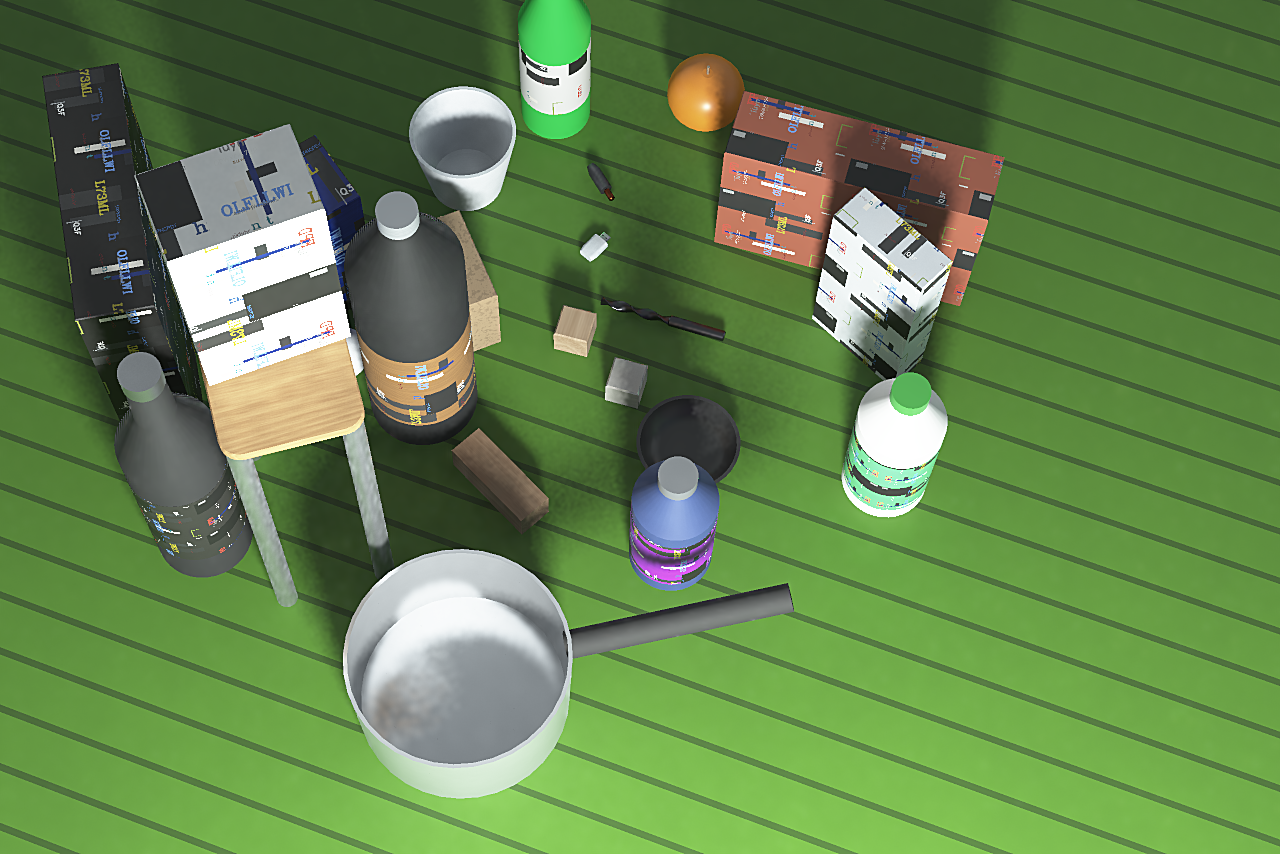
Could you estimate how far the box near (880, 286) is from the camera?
1.78 m.
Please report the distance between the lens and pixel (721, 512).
1.84 m.
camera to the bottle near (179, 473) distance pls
1.63 m.
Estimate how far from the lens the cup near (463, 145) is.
1.97 m.
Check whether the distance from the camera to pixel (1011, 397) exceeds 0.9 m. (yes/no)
Yes.
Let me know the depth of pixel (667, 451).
1.86 m.
